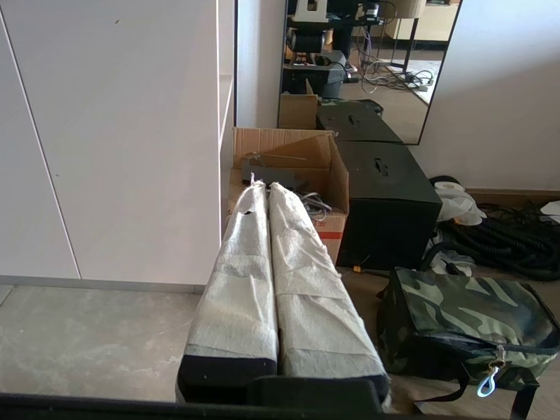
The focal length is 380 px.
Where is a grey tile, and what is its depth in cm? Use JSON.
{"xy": [73, 342], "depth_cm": 92.8}
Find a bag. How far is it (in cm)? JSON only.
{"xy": [469, 330], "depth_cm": 76.2}
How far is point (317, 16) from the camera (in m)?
1.12
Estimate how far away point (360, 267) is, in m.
1.15
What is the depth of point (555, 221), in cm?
127.0
